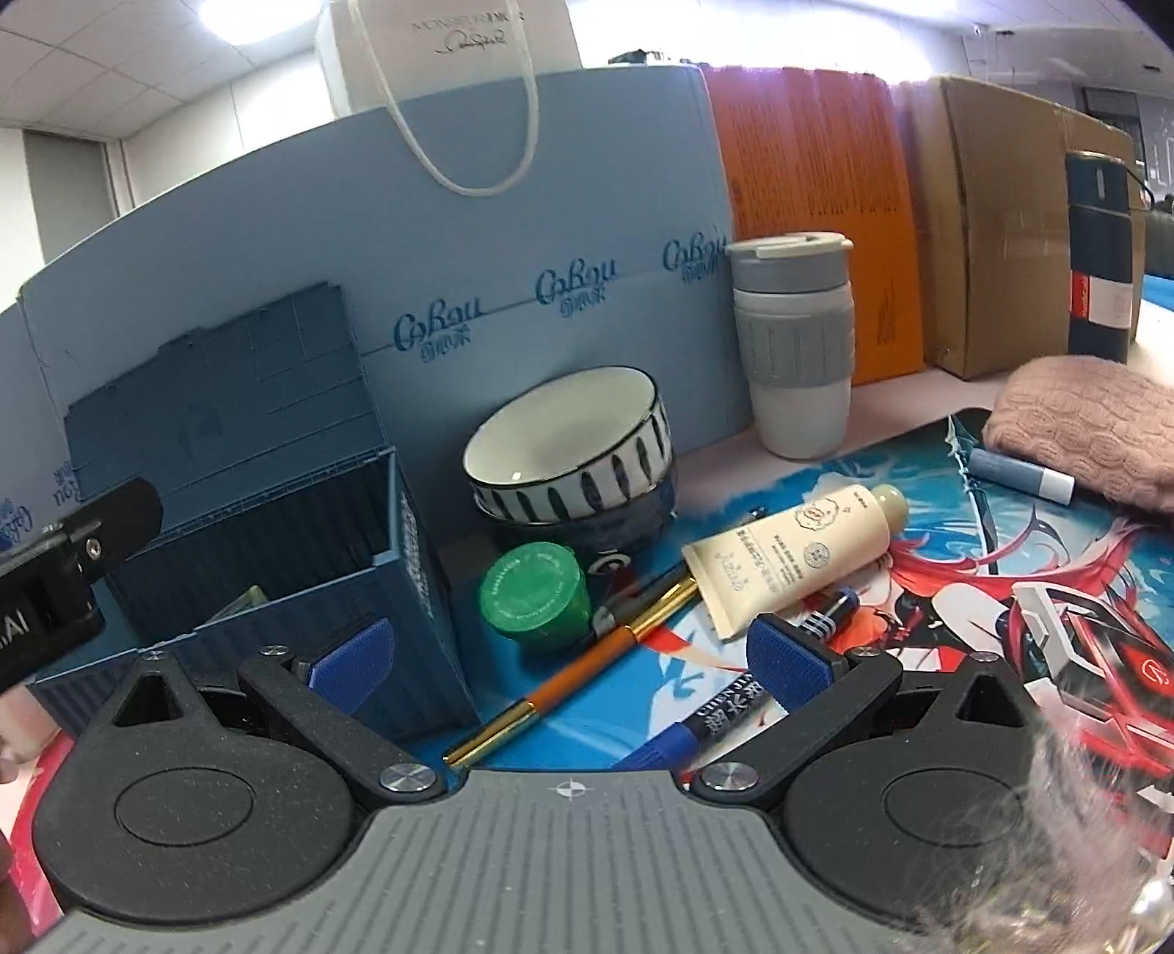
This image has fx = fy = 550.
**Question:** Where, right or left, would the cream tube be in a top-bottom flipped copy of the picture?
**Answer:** Right.

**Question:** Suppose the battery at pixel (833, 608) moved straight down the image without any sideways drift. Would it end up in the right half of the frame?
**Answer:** Yes.

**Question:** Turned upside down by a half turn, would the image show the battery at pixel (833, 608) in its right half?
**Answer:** No.

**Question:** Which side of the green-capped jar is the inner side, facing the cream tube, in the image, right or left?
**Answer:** Right.

